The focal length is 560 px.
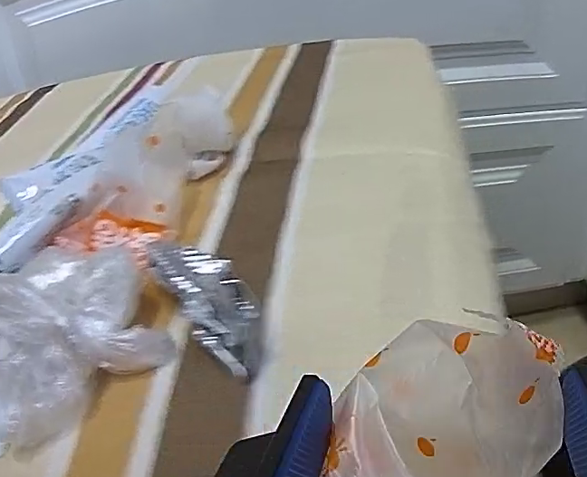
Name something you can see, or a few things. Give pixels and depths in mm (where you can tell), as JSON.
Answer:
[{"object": "tiled floor", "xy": [582, 311], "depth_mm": 856}, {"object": "clear plastic wad", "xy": [67, 329]}, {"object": "silver foil wrapper", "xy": [211, 301], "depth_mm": 184}]

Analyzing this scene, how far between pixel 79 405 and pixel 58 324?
3.0 cm

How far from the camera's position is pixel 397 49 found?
0.41 metres

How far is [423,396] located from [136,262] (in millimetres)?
128

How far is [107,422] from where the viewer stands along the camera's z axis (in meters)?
0.17

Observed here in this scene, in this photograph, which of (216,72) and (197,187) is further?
(216,72)

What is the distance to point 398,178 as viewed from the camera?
255mm

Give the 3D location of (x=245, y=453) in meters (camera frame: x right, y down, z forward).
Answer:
(-0.010, 0.037, 0.092)

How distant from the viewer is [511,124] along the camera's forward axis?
0.65m

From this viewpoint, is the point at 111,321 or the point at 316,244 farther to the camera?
the point at 316,244

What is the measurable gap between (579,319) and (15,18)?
3.154 feet

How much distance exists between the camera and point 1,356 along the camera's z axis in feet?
0.57

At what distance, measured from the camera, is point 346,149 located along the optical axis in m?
0.29

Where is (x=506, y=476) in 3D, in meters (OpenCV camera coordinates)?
(0.043, 0.051, 0.104)

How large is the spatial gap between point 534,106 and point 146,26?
47.9 centimetres

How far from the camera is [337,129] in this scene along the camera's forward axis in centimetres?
30.7

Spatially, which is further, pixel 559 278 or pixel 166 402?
pixel 559 278

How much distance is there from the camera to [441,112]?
309mm
